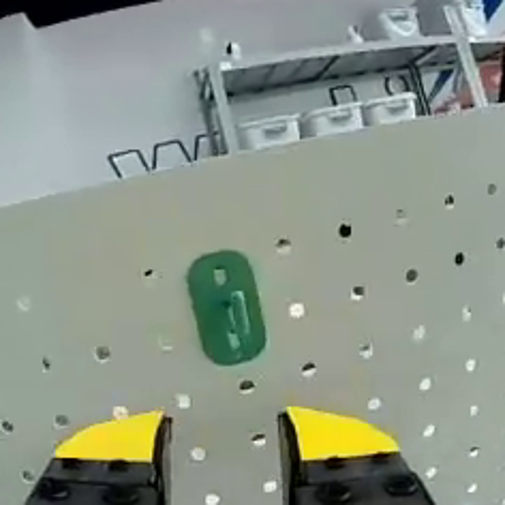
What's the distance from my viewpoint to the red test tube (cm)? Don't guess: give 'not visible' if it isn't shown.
not visible

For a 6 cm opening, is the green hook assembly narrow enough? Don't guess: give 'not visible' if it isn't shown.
Yep

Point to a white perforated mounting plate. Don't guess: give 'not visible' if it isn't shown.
(495, 292)

